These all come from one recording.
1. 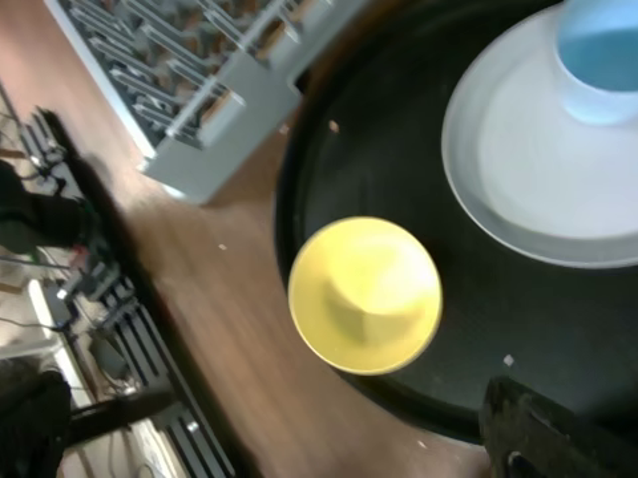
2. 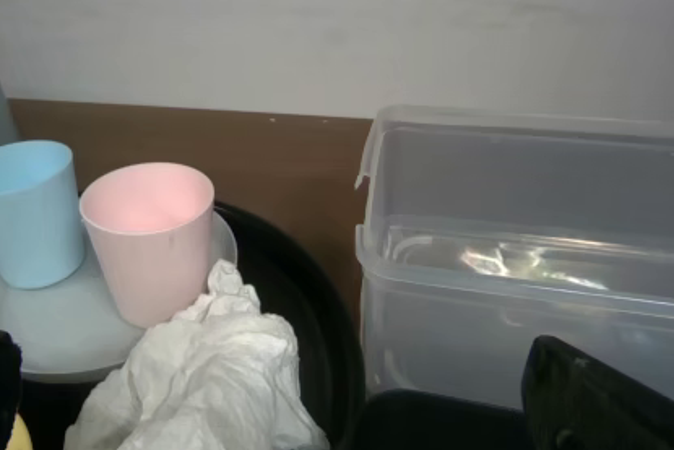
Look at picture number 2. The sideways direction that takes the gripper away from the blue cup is right.
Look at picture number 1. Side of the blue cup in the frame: right.
